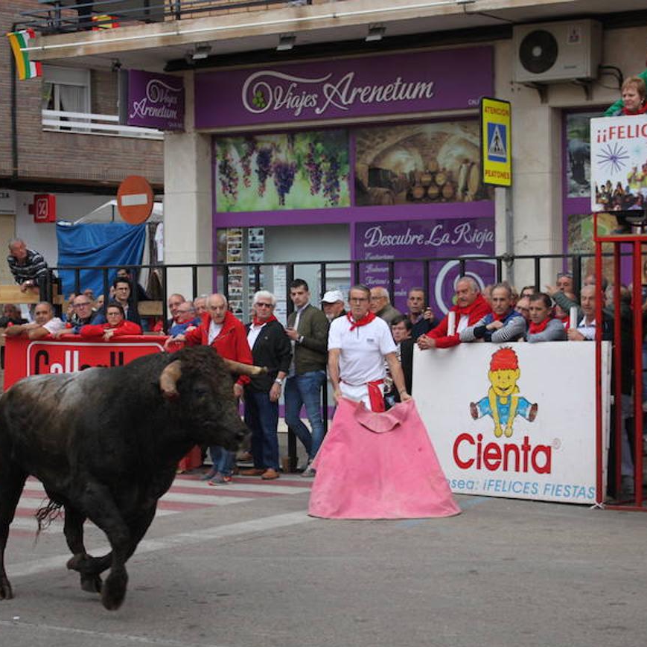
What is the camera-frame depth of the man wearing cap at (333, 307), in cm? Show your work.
Edges: (331, 290), (331, 322)
Actual size across the line of sight ≈ 32.6 cm
Size in pixels = 322 - 290 = 32 px
Focal length ≈ 1440 px
Distance from the camera = focal length · actual size / size in pixels = 1440 · 32.6 / 32 = 1467.0 cm
